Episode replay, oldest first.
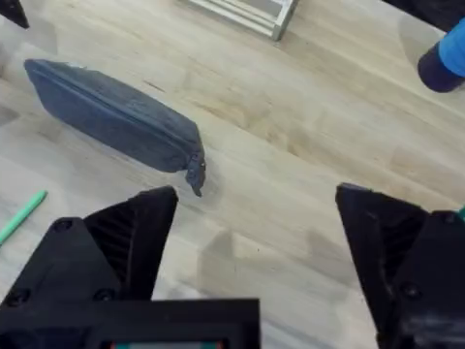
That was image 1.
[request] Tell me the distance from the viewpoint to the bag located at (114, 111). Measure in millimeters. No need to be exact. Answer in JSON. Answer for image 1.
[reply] {"value_mm": 411}
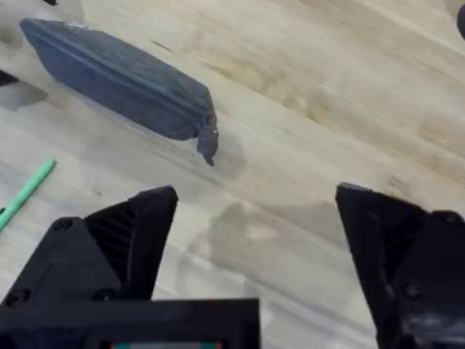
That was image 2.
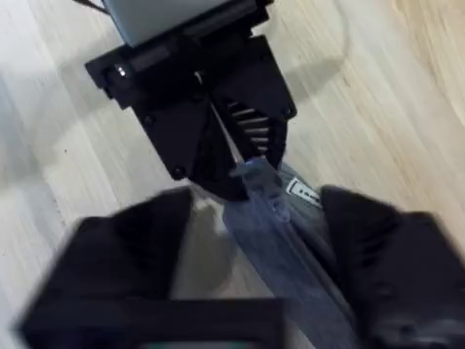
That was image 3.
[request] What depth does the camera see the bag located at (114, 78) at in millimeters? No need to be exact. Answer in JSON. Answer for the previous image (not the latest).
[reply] {"value_mm": 377}
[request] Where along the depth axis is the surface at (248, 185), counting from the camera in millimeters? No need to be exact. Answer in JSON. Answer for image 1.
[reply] {"value_mm": 498}
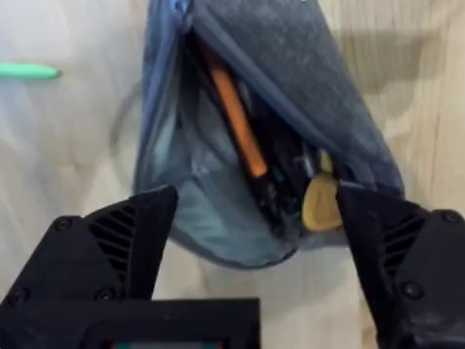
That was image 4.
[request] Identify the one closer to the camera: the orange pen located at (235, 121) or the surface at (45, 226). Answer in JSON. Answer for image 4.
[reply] {"value": "orange pen located at (235, 121)"}
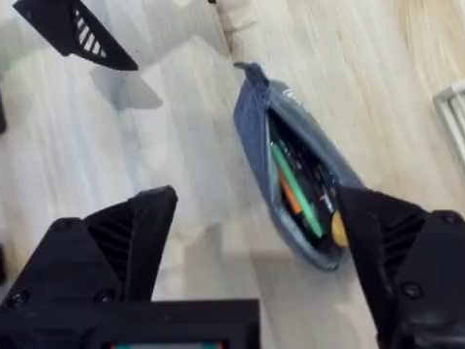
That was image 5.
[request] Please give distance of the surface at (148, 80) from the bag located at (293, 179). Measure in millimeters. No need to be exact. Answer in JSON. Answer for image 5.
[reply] {"value_mm": 224}
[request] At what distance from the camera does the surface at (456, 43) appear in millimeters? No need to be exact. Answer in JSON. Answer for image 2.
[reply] {"value_mm": 479}
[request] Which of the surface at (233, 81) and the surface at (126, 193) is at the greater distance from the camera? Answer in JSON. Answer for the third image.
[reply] {"value": "surface at (126, 193)"}
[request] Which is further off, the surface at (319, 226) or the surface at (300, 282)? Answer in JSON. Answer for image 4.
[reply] {"value": "surface at (300, 282)"}
